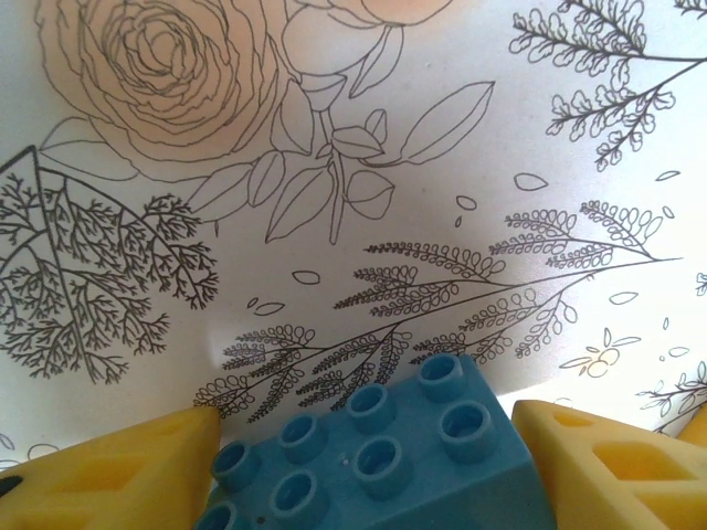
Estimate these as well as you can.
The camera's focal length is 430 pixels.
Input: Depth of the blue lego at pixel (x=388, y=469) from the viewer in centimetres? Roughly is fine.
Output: 7 centimetres
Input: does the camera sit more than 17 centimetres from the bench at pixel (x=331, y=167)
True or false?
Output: False
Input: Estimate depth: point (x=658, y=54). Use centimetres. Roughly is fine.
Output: 8 centimetres
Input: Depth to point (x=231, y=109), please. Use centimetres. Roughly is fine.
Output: 7 centimetres
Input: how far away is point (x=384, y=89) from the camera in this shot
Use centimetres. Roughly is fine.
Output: 8 centimetres
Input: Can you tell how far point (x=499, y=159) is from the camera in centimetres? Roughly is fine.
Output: 8 centimetres
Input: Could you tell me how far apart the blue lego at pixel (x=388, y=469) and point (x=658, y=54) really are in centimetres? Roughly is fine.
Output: 9 centimetres
